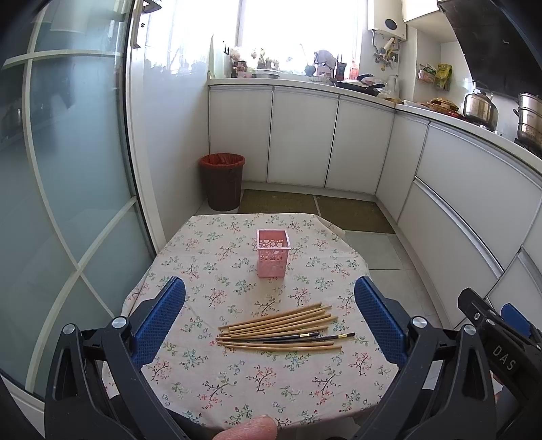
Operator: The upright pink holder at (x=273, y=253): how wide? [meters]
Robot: It's about 0.073 m across.
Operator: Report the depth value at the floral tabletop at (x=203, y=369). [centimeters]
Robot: Somewhere near 31.1 cm.
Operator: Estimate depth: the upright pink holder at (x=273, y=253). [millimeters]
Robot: Estimated at 484 mm.
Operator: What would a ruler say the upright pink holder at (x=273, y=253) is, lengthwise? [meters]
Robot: Roughly 0.125 m.
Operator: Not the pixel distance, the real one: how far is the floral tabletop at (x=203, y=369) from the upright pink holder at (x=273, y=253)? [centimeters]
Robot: Roughly 30.3 cm.
